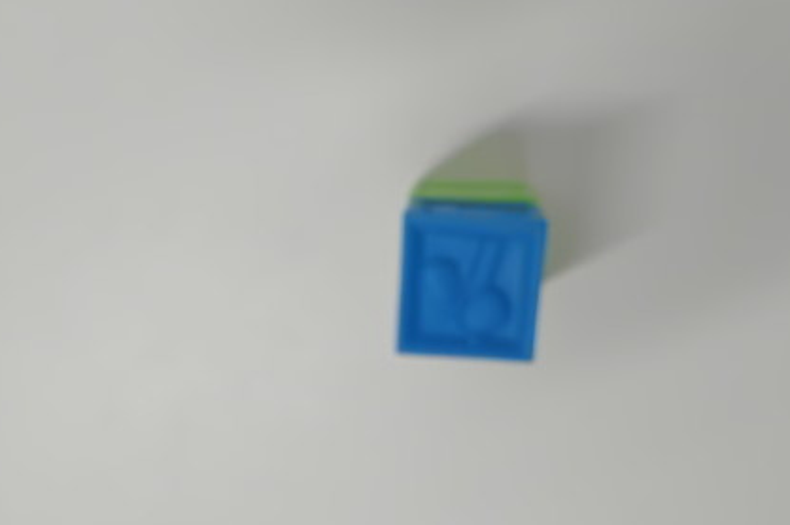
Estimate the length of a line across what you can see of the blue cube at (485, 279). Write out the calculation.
Actual size ≈ 5.1 cm
Endpoints: (403, 275), (539, 283)
Size in the image = sqrt((539 - 403)^2 + (283 - 275)^2) = 136 px
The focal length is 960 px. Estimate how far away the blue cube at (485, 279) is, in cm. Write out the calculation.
Distance from the camera = focal length * actual size / size in the image = 960 * 5.1 / 136 = 36.0 cm
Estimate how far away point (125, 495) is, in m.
0.50
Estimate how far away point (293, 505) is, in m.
0.50
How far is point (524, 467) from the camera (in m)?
0.49
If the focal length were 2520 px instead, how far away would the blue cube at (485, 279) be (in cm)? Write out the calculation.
Distance from the camera = focal length * actual size / size in the image = 2520 * 5.1 / 136 = 94.5 cm
